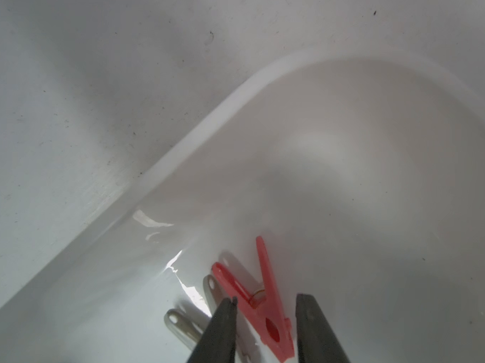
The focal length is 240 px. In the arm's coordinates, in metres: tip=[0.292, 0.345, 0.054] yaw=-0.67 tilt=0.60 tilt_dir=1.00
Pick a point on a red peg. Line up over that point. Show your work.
Red peg: pixel (260, 307)
Spot straight below the gripper: (256, 273)
Error right in the image ≈ 0.002 m
Error up in the image ≈ -0.016 m
Image right, in the arm's axes = (cos(yaw), sin(yaw)) = (cos(-0.67), sin(-0.67)) = (0.784, -0.621)
Image up, in the arm's axes = (-sin(yaw), cos(yaw)) = (0.621, 0.784)
Move = error right × image right + error up × image up = 0.002 × (0.784, -0.621) + (-0.016) × (0.621, 0.784) = (-0.008, -0.014) m
New position = tip + move = (0.292, 0.345) + (-0.008, -0.014) = (0.284, 0.331) m
Length of the move = √((-0.008)² + (-0.014)²) = 0.016 m
Lined up already (within 0.02 m)? 0.016 < 0.02, so yes
